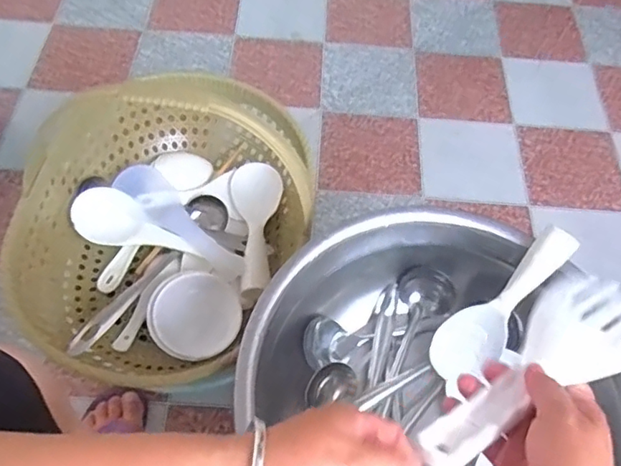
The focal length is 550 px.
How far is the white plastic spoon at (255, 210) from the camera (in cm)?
69.6
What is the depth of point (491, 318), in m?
0.556
